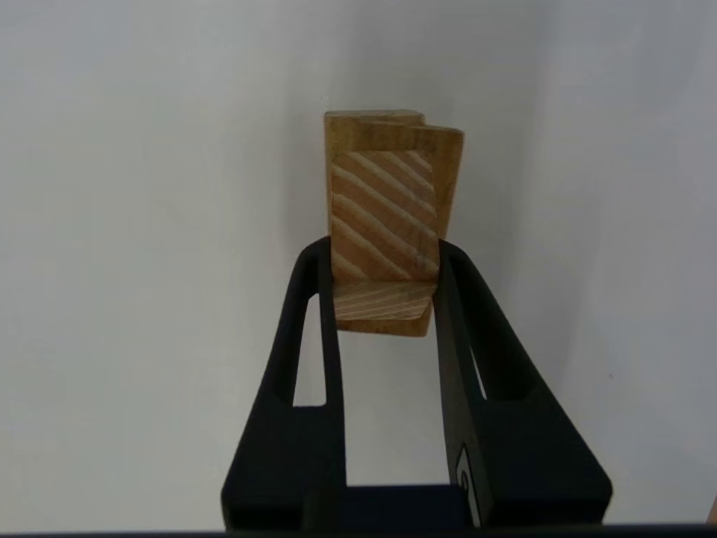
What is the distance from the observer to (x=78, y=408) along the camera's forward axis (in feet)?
0.64

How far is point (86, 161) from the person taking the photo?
162 mm

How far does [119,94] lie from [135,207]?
37mm

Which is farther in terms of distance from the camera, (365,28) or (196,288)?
(196,288)

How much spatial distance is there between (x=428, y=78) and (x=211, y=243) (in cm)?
9.3

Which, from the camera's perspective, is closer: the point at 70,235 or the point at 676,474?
the point at 70,235

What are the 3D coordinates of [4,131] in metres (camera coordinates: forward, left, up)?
(0.158, 0.118, 0.046)

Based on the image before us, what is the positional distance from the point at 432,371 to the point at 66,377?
0.15m

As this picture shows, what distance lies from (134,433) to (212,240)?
0.315 ft

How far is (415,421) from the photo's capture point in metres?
0.20

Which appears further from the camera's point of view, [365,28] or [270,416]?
[365,28]

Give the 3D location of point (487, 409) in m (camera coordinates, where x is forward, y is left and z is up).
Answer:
(0.078, -0.021, -0.023)

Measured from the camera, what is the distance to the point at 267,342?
0.19 meters

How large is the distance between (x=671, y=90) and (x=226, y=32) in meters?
0.14

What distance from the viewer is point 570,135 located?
0.16m

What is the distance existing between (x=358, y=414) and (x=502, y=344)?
0.12m

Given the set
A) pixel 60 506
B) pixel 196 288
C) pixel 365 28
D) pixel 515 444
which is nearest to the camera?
pixel 515 444

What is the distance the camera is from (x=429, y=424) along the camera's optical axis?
0.20m

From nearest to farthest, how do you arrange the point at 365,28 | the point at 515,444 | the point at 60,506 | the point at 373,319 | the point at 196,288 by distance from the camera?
the point at 515,444
the point at 373,319
the point at 365,28
the point at 196,288
the point at 60,506

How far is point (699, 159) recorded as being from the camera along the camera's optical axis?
0.552ft

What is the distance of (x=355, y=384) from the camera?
0.20m

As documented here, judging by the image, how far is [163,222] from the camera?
17.0 centimetres

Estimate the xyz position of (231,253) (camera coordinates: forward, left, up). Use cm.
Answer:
(17.4, 4.6, 0.6)
